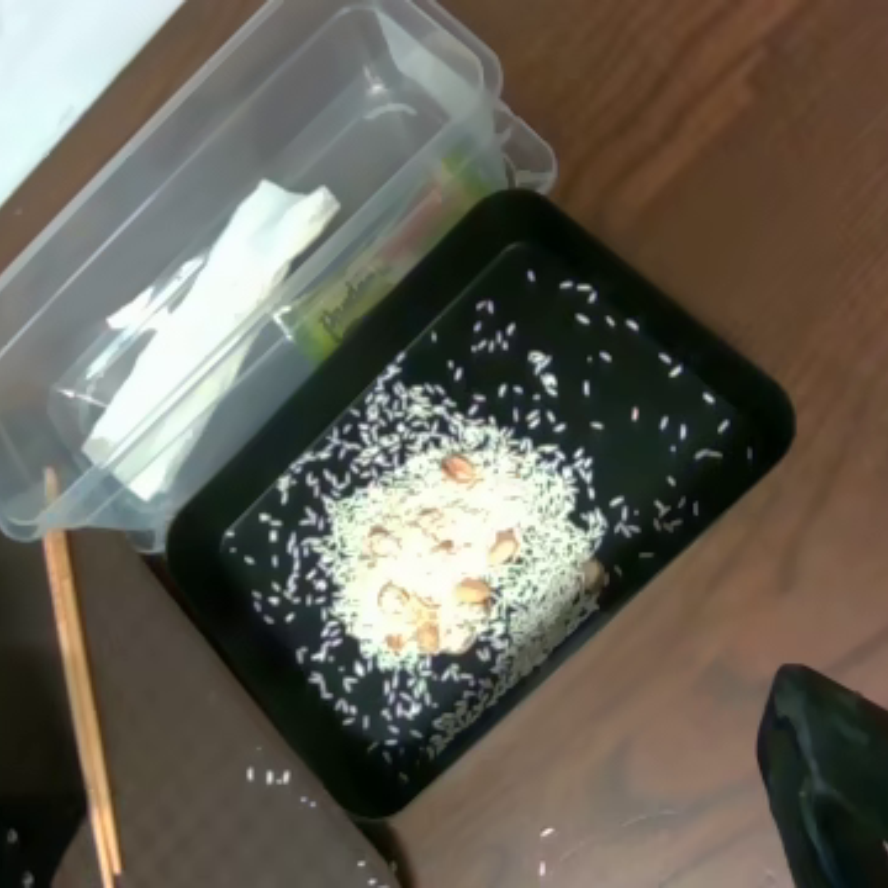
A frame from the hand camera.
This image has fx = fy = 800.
(1) I'd like the distance from the camera to the chopstick. Round it.
Solution: 49 centimeters
(2) Is the black tray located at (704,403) less than 23 centimeters from the gripper's fingertips?
Solution: no
(3) From the jaws, how far left or right is the chopstick? Round it.
Solution: left by 18 centimeters
